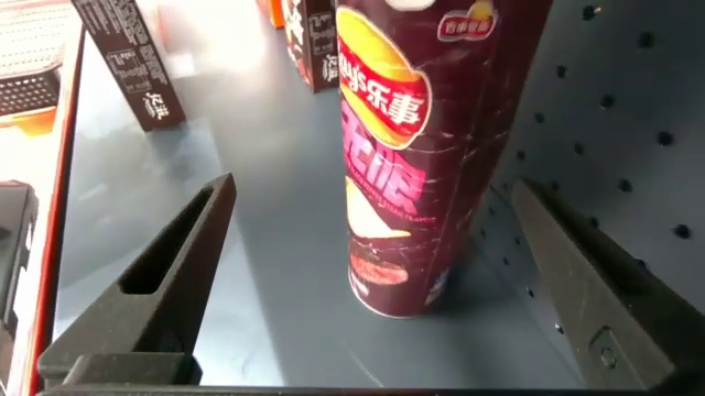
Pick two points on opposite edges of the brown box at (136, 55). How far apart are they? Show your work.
Real span: about 4.4 cm
Opposite edges: (111, 70), (156, 45)
Apparent span = sqrt((156 - 111)^2 + (70 - 45)^2) = 51 px
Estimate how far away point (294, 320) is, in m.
0.239
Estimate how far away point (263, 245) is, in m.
0.275
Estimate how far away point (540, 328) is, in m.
0.231
